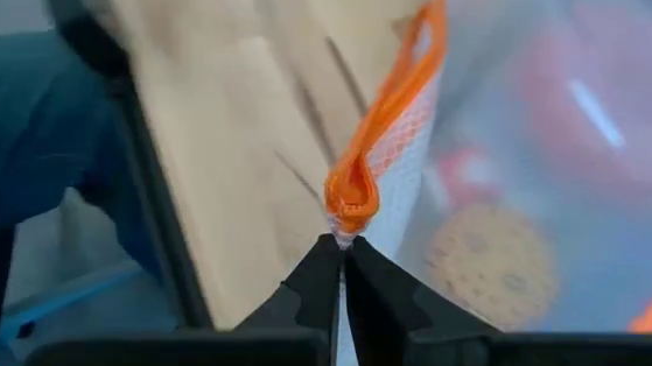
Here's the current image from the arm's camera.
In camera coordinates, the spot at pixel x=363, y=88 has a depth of 260 mm.
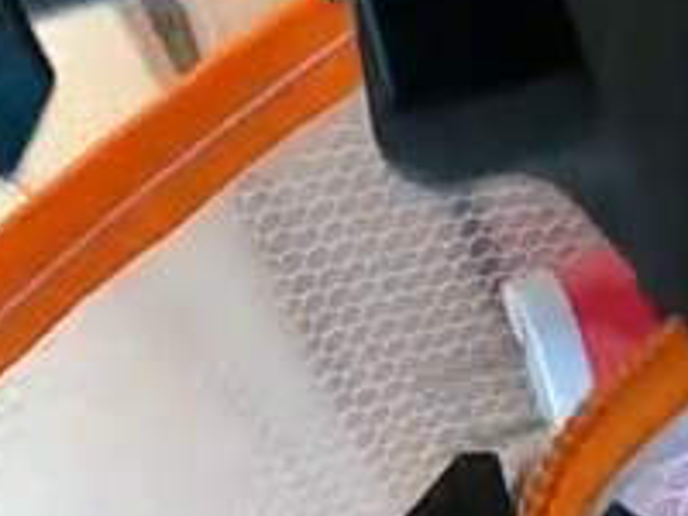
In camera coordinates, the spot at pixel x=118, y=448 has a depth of 180 mm.
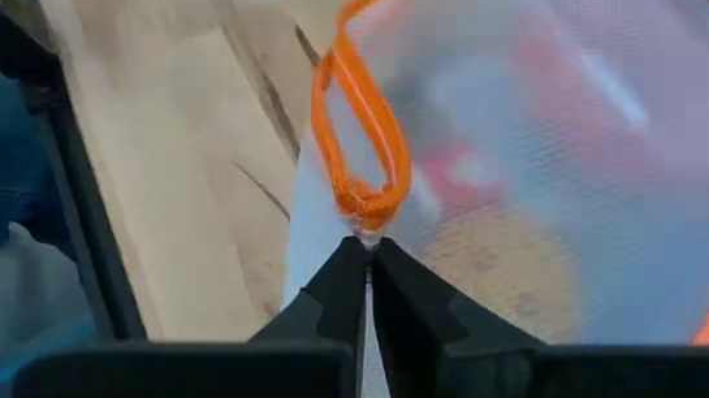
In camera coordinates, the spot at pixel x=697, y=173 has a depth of 218 mm.
